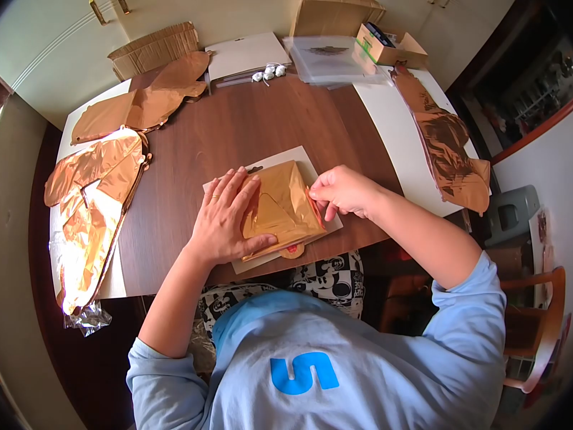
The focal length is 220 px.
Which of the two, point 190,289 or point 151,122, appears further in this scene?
point 151,122

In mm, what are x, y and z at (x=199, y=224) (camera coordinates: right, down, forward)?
(-132, 15, 317)

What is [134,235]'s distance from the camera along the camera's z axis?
334 millimetres

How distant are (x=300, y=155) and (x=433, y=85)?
52.2 centimetres

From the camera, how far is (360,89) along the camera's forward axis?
0.433m

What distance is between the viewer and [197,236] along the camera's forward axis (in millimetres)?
303

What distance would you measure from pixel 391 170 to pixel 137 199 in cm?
49.6

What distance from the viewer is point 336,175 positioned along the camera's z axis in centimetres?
31.5

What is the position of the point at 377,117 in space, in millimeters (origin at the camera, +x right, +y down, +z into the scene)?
(201, -210, 419)

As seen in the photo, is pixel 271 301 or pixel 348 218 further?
pixel 271 301

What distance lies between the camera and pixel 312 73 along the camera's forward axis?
0.428m

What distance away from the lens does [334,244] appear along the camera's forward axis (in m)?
0.358

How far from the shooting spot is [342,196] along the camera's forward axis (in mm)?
292

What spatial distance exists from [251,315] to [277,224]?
0.779ft

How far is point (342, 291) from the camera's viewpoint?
473 millimetres

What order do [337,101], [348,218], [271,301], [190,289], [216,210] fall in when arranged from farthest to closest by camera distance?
[271,301] → [337,101] → [348,218] → [216,210] → [190,289]

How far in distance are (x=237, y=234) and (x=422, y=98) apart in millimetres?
560

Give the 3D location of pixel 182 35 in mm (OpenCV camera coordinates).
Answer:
(-259, -453, 369)

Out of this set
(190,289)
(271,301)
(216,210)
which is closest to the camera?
(190,289)

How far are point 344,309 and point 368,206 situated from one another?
0.298 meters

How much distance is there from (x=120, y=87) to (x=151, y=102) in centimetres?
19.5

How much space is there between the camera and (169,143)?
376mm

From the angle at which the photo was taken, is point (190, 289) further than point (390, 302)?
No
